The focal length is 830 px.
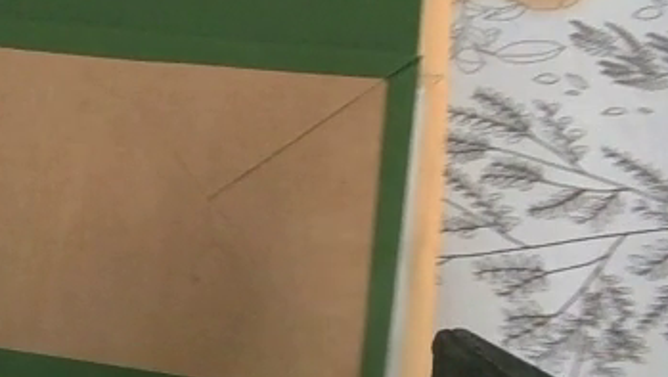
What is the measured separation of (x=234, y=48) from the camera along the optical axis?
0.239 m

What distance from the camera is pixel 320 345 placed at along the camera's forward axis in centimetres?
20.7

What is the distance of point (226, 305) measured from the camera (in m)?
0.211

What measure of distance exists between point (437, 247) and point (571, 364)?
0.149ft

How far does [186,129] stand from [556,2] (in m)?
0.129

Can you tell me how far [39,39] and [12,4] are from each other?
27mm

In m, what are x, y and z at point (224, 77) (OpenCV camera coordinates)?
(-0.032, -0.031, 0.235)

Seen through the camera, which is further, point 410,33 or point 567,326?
point 410,33

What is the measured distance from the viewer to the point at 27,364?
0.206 m

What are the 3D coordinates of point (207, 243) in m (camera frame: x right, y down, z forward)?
(-0.034, 0.015, 0.217)

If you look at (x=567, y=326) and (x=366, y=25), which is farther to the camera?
(x=366, y=25)

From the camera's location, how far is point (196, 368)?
0.205 metres

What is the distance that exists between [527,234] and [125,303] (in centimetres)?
11.3

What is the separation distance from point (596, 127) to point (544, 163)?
0.067ft

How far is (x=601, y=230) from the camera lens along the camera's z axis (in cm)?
24.0

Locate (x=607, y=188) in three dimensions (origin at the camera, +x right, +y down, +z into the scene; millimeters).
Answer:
(76, 0, 247)

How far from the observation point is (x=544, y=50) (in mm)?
271

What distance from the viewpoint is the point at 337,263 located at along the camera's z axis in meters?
0.214

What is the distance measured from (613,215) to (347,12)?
96 millimetres

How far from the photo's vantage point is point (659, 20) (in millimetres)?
277
